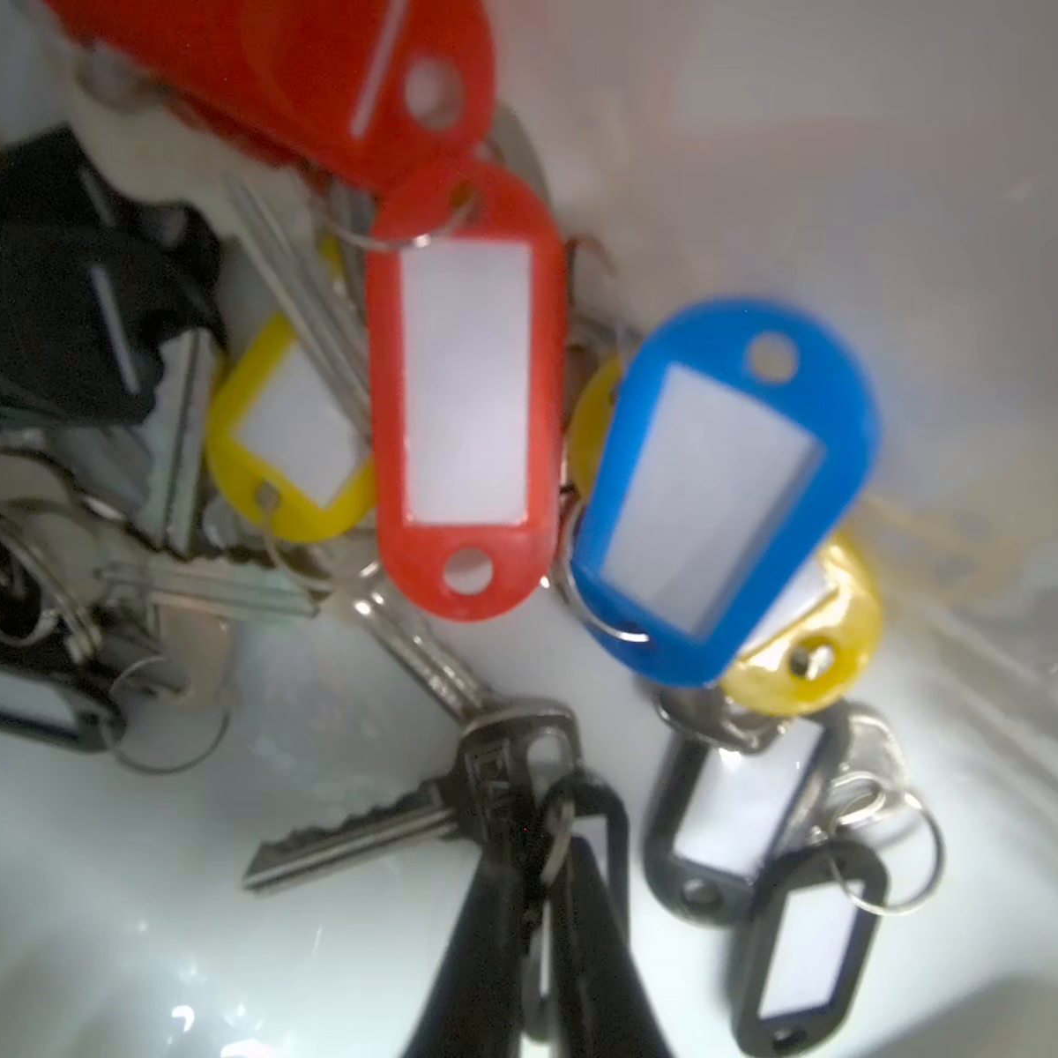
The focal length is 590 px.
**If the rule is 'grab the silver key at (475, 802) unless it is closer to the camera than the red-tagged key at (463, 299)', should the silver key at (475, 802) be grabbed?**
yes

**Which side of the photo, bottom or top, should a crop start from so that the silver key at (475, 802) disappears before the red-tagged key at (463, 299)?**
bottom

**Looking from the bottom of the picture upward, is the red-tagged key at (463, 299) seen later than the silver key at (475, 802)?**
yes

